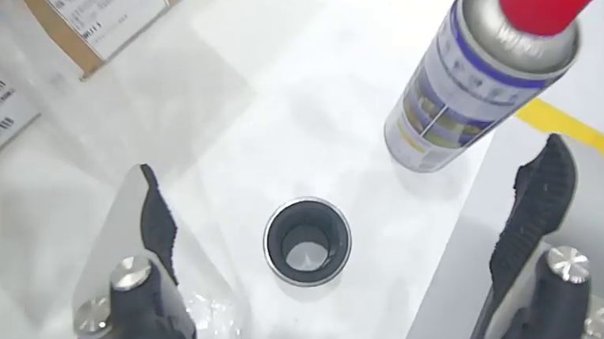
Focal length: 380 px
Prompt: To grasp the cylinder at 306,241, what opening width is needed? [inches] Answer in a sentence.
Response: The real-world width of the cylinder at 306,241 is close to 1.9 inches.

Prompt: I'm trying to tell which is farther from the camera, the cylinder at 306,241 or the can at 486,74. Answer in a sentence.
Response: Of the cylinder at 306,241 and the can at 486,74, the one farther from the camera is the cylinder.

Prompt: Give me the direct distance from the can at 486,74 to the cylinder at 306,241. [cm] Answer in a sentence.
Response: The Euclidean distance from the can at 486,74 to the cylinder at 306,241 measures 18.1 centimeters.

